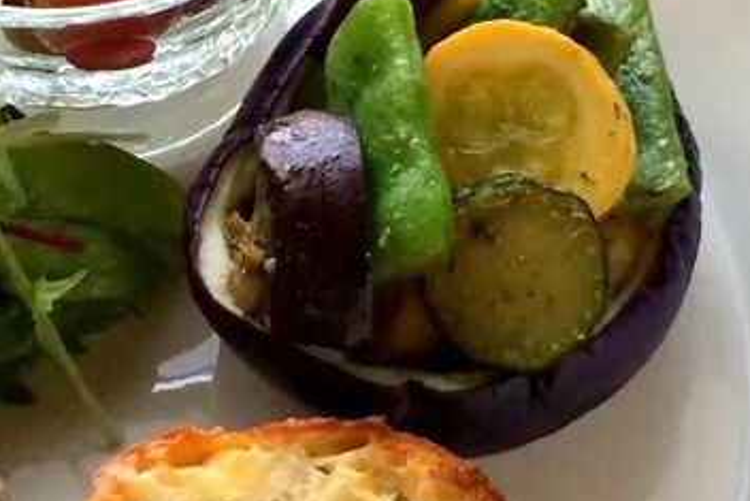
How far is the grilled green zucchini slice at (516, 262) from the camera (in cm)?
34.5
